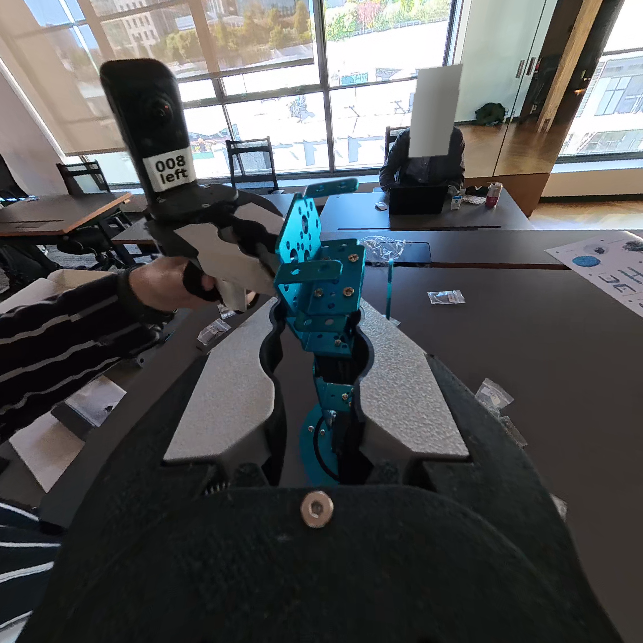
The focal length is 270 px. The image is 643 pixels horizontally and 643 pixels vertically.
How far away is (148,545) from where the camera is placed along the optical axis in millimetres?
46

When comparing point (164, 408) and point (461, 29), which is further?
point (461, 29)

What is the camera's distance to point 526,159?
245.5 centimetres

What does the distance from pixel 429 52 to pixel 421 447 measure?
3.728 meters

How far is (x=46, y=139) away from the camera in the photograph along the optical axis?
11.555 ft

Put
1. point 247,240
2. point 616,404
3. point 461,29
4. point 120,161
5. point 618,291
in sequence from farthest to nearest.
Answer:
point 120,161 → point 461,29 → point 618,291 → point 616,404 → point 247,240

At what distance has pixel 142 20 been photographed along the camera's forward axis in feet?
9.029

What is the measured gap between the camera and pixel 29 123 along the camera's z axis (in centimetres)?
341.5

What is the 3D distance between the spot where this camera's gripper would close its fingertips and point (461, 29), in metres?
3.167

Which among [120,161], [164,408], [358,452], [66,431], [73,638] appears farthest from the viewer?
[120,161]

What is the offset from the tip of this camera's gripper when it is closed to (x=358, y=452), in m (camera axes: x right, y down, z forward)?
(0.037, 0.141, 0.109)

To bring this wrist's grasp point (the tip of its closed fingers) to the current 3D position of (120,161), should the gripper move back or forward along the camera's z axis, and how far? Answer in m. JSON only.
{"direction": "forward", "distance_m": 3.694}

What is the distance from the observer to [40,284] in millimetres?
1206

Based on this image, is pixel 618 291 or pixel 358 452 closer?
pixel 358 452

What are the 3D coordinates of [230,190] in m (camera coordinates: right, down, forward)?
(-0.080, -0.115, 0.235)

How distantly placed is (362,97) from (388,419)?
372.5cm

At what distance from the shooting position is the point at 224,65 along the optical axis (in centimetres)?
290.1

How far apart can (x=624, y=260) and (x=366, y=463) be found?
0.695 meters

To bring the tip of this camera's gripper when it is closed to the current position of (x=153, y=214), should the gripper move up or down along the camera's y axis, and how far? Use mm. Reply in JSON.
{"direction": "up", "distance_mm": 68}

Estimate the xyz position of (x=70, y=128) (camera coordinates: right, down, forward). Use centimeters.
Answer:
(-328.3, -252.9, 352.8)

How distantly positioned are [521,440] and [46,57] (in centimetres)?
532.6

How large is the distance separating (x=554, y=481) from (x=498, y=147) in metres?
3.063

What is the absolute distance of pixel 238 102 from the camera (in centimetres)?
311.8

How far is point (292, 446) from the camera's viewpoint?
0.368m

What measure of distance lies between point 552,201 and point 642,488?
12.519ft

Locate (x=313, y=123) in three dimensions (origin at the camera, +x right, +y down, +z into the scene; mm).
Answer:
(-95, -2297, 3128)

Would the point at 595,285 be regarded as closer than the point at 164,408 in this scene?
No
